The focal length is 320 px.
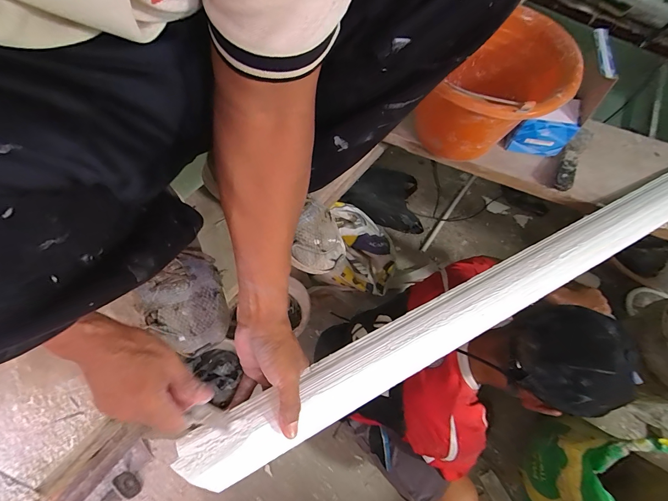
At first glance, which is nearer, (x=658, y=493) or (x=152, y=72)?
(x=152, y=72)

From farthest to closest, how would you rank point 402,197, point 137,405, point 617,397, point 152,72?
point 402,197 → point 617,397 → point 137,405 → point 152,72

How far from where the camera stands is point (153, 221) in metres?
0.365

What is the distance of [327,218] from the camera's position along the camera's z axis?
52.5 centimetres

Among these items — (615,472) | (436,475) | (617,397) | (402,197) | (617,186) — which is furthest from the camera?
(402,197)

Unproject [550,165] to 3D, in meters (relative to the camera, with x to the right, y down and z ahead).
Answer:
(0.394, -0.156, 0.588)

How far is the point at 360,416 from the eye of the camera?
842mm

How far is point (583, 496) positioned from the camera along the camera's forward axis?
0.687 meters

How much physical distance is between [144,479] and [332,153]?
123.8 centimetres

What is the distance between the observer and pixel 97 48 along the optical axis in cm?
20.9

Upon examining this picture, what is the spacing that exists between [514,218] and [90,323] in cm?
164.7

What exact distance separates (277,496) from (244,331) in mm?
952

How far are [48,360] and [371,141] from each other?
51.7cm

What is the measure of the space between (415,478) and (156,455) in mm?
841

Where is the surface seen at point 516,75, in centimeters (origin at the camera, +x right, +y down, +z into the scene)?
(31.3, -30.1, 55.4)

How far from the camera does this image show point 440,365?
61.2 centimetres

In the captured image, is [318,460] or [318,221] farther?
[318,460]

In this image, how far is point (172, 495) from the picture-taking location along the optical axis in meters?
1.017

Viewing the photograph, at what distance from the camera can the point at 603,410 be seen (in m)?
0.465

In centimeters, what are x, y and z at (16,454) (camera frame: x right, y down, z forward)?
(-38.9, 25.0, 39.8)

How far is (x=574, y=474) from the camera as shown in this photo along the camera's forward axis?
727 mm

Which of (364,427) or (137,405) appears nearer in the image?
(137,405)

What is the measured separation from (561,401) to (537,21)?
0.602 meters
